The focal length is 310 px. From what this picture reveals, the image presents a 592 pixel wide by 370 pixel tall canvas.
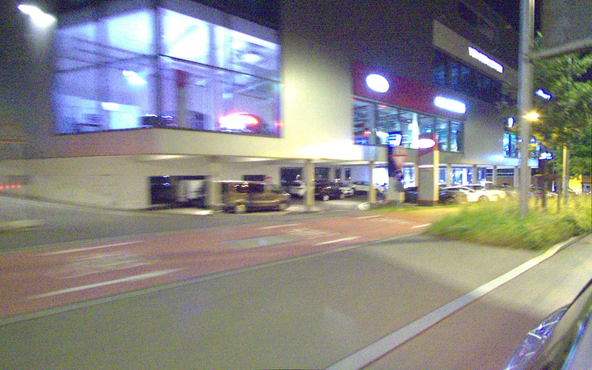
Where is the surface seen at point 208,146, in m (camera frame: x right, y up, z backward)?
(-3.71, 1.51, -13.64)

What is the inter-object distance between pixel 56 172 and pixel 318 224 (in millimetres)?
17812

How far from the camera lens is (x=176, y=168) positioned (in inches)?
934

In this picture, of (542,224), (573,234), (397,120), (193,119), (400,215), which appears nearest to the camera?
(542,224)

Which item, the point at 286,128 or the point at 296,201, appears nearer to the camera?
the point at 286,128

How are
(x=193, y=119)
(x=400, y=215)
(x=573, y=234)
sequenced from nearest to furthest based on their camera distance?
(x=573, y=234) < (x=400, y=215) < (x=193, y=119)

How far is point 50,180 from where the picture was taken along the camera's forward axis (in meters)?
18.5

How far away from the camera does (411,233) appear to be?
8193 millimetres

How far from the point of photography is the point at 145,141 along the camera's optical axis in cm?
1254

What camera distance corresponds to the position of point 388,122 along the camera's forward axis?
72.7ft

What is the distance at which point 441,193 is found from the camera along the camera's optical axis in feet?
66.0

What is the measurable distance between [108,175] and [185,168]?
17.5 feet

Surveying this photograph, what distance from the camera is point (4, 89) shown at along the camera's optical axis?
1571 cm

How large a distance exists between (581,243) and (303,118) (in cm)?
1233

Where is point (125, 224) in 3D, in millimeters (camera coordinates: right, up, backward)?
(-4731, -1165, -8666)

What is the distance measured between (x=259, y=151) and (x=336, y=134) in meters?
5.68

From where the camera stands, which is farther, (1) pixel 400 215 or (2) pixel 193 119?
(2) pixel 193 119

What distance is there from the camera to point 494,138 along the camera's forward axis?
3449 cm

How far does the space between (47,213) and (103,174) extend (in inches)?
431

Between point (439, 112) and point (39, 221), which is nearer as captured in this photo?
point (39, 221)

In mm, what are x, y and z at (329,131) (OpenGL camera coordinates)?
(2260, 2872, -18354)

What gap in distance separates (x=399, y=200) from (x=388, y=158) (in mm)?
2796

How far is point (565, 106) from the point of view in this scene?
38.1 ft
